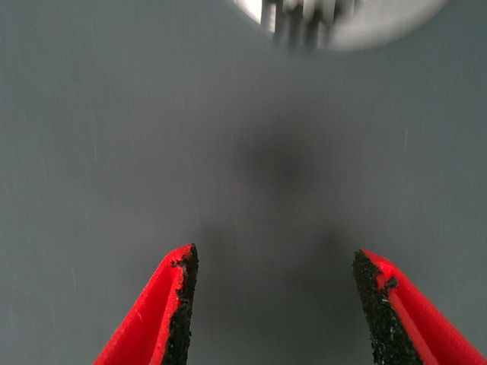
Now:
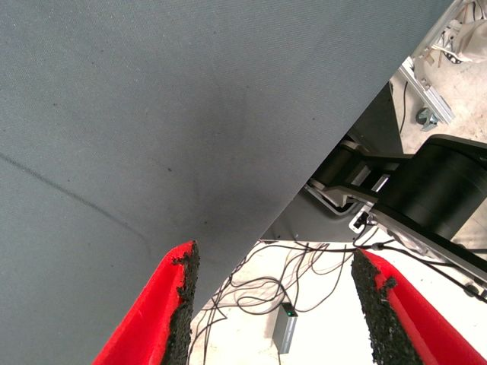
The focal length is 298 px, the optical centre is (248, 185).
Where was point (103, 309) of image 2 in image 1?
out of view
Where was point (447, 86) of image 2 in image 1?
out of view
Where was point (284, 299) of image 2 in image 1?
out of view
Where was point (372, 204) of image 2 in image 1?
out of view
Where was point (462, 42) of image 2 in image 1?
out of view
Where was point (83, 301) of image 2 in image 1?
out of view
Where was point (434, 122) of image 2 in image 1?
out of view
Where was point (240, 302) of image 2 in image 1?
out of view
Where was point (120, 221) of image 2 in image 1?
out of view
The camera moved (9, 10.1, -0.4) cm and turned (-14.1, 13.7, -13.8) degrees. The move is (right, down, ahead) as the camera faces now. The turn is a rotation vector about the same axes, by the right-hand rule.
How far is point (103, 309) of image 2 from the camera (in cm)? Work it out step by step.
In image 1: out of view, so can't triangulate
Estimated depth ~ 21.0 cm
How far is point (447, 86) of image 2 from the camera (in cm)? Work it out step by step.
In image 1: out of view, so can't triangulate
Estimated depth ~ 134.8 cm
